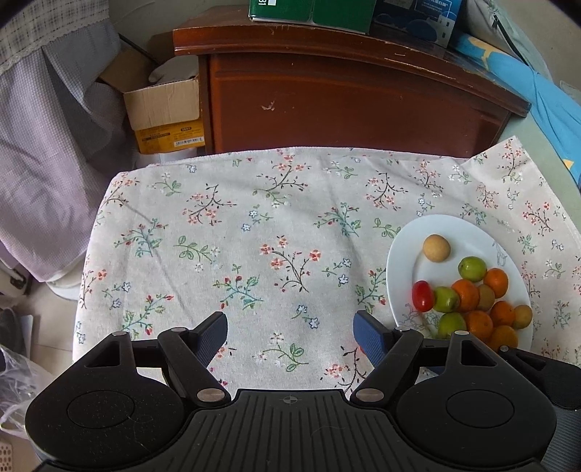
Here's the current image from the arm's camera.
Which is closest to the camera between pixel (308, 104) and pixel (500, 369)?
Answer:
pixel (500, 369)
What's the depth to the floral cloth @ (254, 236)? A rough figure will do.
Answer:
about 26 centimeters
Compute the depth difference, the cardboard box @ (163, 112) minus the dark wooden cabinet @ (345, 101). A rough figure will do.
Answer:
about 8 centimeters
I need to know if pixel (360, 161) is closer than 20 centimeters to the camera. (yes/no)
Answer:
no
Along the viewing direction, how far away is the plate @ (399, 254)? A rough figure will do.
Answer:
about 25 centimeters
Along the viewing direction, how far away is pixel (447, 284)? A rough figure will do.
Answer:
about 25 centimeters
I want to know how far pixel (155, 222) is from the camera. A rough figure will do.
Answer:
about 25 centimeters
